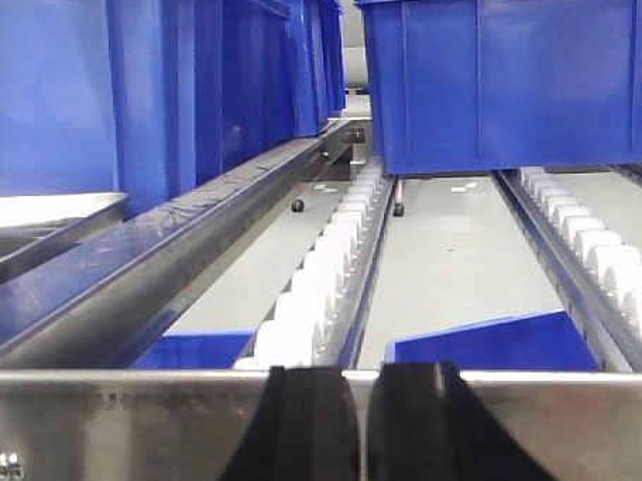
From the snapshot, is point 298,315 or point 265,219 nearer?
point 298,315

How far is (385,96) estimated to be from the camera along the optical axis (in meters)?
0.657

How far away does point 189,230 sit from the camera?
0.416 metres

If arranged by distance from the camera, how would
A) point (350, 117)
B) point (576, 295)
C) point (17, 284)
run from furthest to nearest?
point (350, 117) → point (576, 295) → point (17, 284)

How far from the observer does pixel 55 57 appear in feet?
1.473

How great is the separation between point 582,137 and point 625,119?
0.041 m

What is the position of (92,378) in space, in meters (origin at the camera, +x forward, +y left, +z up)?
(0.165, 0.053, -0.032)

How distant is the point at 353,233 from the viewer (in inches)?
18.88

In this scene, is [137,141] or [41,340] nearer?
[41,340]

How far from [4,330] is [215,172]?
0.318m

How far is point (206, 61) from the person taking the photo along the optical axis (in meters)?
0.460

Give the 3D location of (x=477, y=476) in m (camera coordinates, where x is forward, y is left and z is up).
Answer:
(0.081, -0.018, -0.027)

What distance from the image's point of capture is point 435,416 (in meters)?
0.095

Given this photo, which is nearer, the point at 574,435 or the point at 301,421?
the point at 301,421

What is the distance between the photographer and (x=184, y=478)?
16.8 centimetres

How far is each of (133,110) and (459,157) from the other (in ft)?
1.108

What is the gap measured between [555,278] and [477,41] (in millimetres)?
266

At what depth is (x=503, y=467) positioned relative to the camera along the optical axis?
0.082m

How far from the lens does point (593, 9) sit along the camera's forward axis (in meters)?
0.603

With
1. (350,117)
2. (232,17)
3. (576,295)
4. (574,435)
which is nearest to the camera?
(574,435)

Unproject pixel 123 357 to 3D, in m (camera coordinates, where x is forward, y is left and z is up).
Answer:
(0.295, 0.082, -0.049)

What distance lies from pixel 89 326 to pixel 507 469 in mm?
215

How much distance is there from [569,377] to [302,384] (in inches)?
3.17
